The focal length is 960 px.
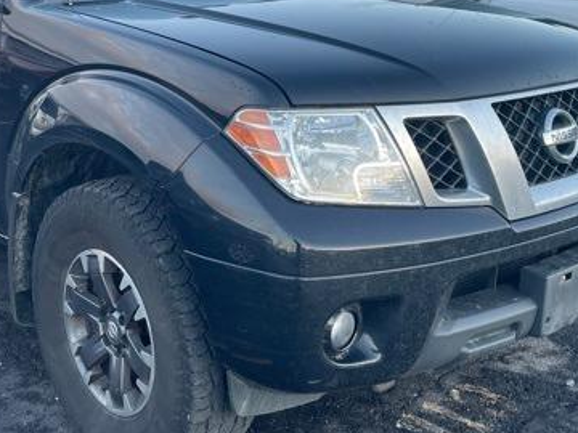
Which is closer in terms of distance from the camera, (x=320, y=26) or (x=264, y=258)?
(x=264, y=258)

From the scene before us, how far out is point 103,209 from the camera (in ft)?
8.49

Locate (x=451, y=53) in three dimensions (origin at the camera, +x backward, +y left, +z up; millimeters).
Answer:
(-2614, -438, 440)

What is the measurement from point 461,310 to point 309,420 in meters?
0.89

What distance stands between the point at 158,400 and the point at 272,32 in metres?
1.06

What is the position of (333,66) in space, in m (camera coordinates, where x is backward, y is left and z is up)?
(-2.45, -0.11, 0.38)

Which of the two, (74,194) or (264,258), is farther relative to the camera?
(74,194)

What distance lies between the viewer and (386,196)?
2.38m

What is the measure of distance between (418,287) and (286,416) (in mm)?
1051

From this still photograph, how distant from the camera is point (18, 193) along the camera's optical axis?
9.94ft

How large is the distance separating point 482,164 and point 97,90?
42.0 inches

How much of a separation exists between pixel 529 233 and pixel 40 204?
1.50 meters

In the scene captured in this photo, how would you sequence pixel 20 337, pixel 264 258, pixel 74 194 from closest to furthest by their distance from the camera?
pixel 264 258
pixel 74 194
pixel 20 337

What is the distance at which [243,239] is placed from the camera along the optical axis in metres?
2.28

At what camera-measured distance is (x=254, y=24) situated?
2.78 metres

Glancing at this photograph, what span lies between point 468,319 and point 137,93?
104 centimetres

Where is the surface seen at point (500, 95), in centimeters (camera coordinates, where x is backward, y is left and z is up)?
(-257, -55, 32)

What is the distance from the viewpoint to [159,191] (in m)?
2.45

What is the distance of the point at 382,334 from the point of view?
241 cm

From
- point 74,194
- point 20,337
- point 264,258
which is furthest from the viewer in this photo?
point 20,337

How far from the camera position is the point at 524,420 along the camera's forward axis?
3.30 m

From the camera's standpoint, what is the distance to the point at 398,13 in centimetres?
304

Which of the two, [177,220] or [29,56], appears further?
[29,56]
